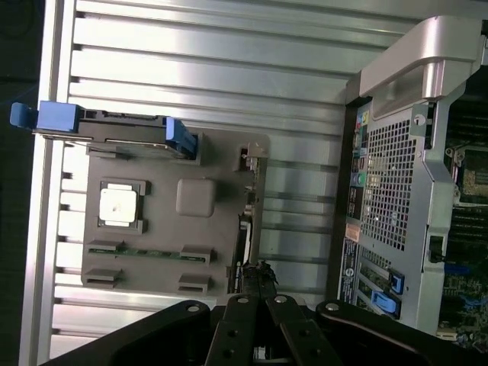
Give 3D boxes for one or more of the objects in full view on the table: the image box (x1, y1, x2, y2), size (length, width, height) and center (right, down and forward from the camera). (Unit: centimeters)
1. silver computer case: [335, 16, 486, 334], [26.2, 4.5, 16.8], [14.3, 1.2, 29.9] cm

